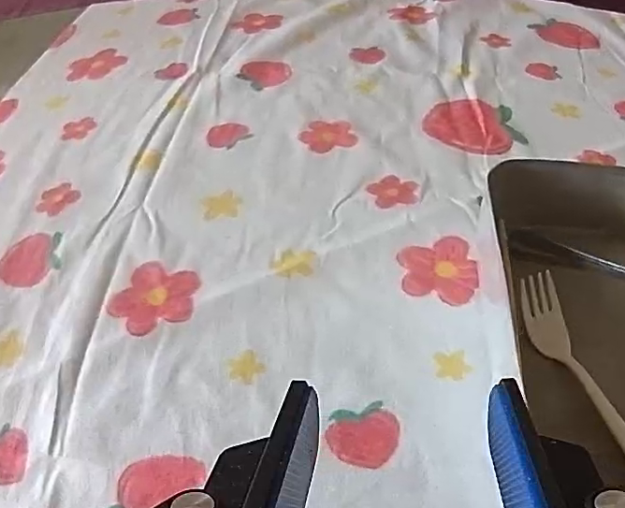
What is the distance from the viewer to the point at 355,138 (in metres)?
0.432

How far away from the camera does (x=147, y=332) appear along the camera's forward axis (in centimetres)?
31.5

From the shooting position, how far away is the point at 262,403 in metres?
0.281

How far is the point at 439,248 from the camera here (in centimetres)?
34.8

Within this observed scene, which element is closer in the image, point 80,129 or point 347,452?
point 347,452

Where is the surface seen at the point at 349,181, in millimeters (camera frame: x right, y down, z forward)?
(25, -50, 396)

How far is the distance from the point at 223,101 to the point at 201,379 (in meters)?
0.271

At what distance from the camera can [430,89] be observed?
1.575 ft

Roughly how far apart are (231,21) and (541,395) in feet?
1.683

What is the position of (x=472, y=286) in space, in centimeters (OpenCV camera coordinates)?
(9.2, 1.9, 32.5)

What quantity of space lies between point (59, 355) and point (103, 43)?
16.51 inches

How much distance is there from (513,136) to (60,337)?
35.7cm

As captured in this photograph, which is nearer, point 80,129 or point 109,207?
point 109,207

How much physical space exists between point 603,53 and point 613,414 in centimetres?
44.7

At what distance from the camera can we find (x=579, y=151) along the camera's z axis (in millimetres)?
413

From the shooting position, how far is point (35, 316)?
1.068 ft

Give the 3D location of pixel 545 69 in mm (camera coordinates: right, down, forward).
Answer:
(223, -182, 509)

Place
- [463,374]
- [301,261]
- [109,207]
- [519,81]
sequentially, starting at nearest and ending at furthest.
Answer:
[463,374]
[301,261]
[109,207]
[519,81]

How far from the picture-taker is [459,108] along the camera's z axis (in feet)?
1.503

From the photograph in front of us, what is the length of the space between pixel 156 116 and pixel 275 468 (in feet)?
1.398

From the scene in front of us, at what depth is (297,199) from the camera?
15.19 inches

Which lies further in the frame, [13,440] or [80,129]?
[80,129]

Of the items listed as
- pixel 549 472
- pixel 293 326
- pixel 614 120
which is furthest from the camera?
pixel 614 120
